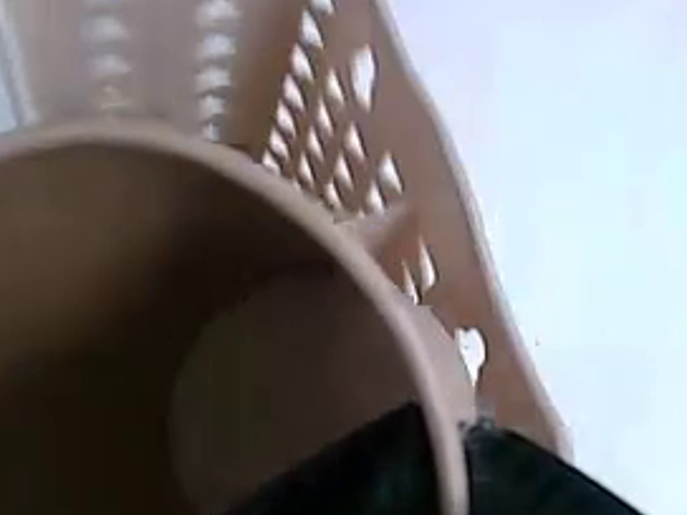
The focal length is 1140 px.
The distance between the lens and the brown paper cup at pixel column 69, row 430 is 18.7 centimeters.
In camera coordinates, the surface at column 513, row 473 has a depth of 12.5 centimeters.
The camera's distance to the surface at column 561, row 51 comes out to 42.3 centimeters.
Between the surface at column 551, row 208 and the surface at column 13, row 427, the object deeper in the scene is the surface at column 551, row 208.
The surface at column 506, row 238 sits 39.3 centimeters from the camera.
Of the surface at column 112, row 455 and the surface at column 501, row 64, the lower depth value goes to the surface at column 112, row 455.
